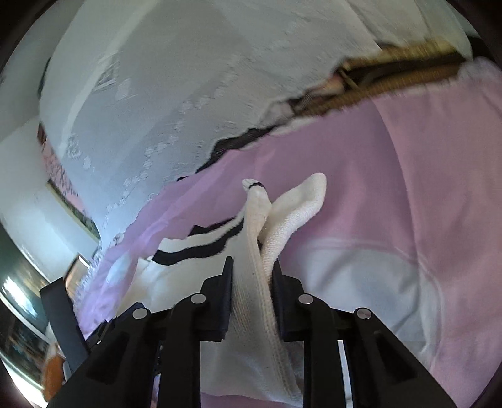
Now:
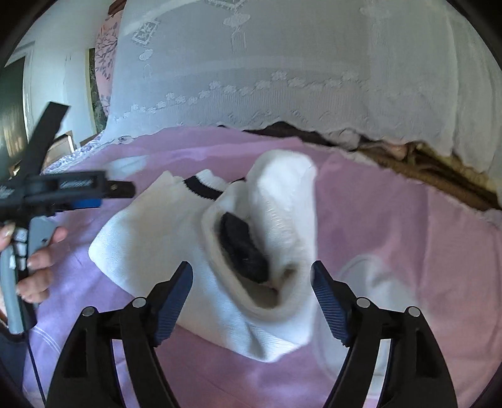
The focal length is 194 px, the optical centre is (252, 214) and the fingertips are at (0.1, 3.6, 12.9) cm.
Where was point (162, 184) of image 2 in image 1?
[139, 271]
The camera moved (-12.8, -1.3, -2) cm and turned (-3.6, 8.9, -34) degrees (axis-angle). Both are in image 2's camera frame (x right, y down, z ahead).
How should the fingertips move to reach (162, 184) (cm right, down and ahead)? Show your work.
Same point in image 1: (139, 271)
Lens distortion: too large to triangulate
Depth ≈ 30.2 cm
Right of the camera ≈ -15.3 cm
Down from the camera ≈ -5.1 cm
Offset = (right, down, depth) - fingertips = (-15.3, -5.1, 30.2) - (0.1, 3.6, 12.9) = (-15.4, -8.7, 17.3) cm
Between the fingers? no
